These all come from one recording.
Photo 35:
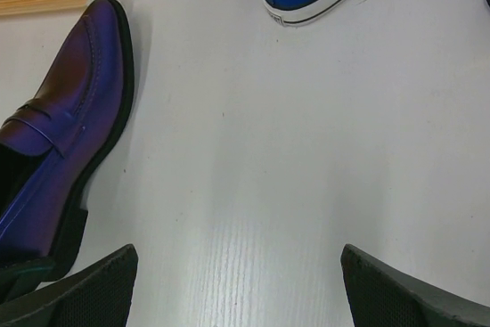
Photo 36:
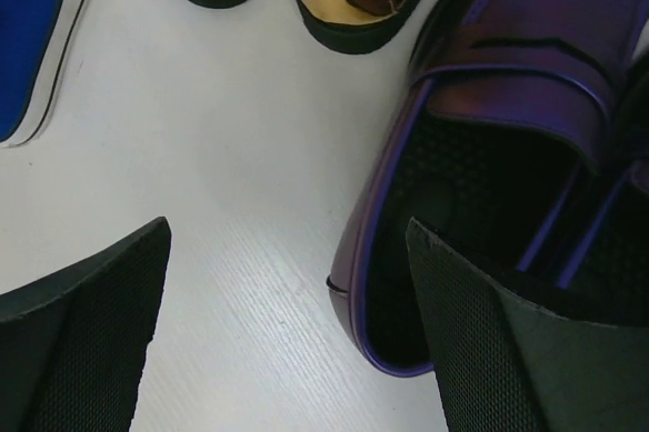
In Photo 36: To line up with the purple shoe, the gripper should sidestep right.
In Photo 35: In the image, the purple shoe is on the left.
